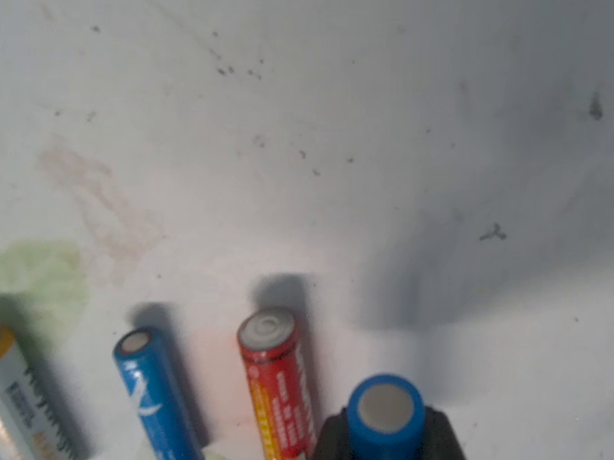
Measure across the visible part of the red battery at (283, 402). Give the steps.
True size ≈ 1.3 cm
Opposite edges: (254, 409), (309, 397)
Apparent size = √((309 − 254)² + (409 − 397)²) = 56 px
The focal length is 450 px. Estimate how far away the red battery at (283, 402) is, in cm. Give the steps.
Depth = focal length × true size ÷ apparent size = 450 × 1.3 ÷ 56 = 10.4 cm
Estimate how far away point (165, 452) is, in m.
0.114
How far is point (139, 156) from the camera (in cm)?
9.3
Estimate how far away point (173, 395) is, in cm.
11.1
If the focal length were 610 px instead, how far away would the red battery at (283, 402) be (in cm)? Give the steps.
Depth = focal length × true size ÷ apparent size = 610 × 1.3 ÷ 56 = 14.2 cm
